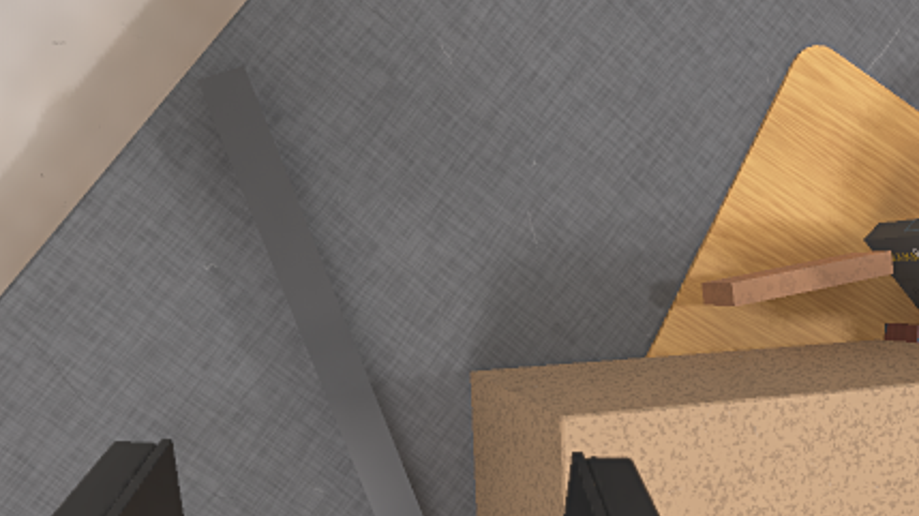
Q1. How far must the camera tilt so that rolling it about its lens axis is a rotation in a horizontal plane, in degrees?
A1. 15

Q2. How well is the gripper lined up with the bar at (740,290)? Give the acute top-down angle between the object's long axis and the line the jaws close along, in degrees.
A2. 12

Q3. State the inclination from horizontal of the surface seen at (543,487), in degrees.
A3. 90

